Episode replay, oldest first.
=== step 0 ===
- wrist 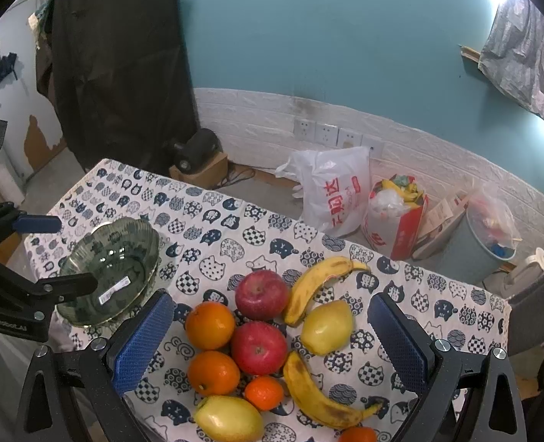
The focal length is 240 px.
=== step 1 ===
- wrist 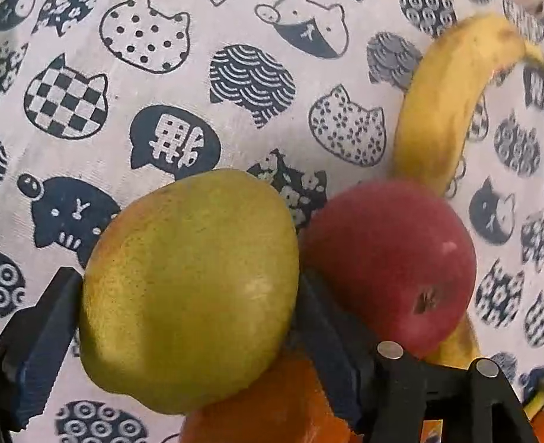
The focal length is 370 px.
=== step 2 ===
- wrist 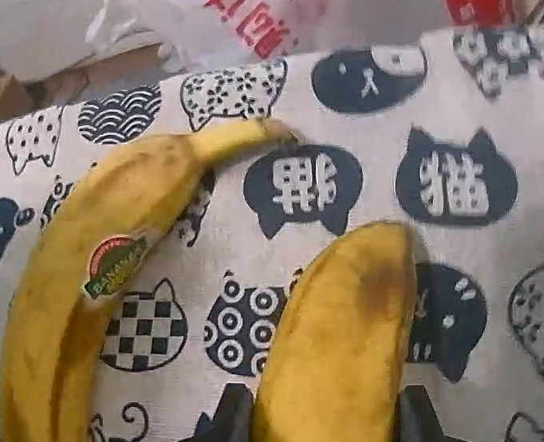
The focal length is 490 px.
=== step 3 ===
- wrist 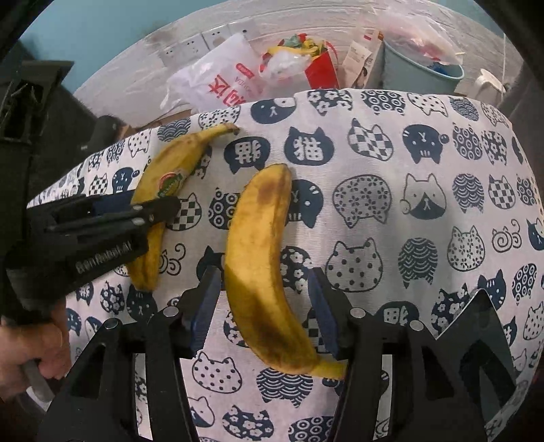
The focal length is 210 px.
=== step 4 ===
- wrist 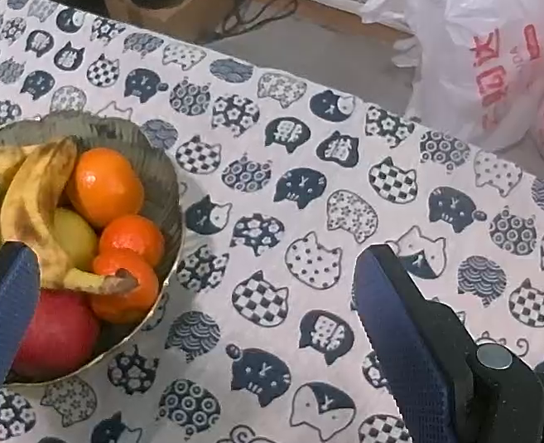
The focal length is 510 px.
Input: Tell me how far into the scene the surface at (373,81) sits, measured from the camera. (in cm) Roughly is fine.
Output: 95 centimeters
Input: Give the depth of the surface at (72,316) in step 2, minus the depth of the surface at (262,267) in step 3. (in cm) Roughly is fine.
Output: 3 centimeters
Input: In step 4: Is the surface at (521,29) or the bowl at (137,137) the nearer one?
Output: the bowl at (137,137)
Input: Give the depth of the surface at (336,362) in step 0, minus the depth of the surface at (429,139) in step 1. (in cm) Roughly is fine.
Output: 13 centimeters
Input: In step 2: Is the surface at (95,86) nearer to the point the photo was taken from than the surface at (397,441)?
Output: nope
